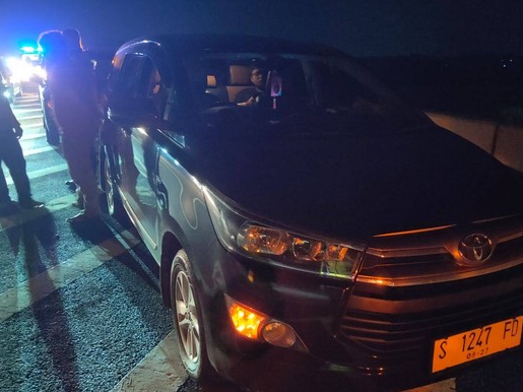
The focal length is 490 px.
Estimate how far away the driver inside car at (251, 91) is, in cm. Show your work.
Endpoints: (252, 68), (252, 105)
True span ≈ 27.1 cm
Span in pixels = 105 - 68 = 37 px
Depth = focal length × true span / span in pixels = 490 × 27.1 / 37 = 358.9 cm
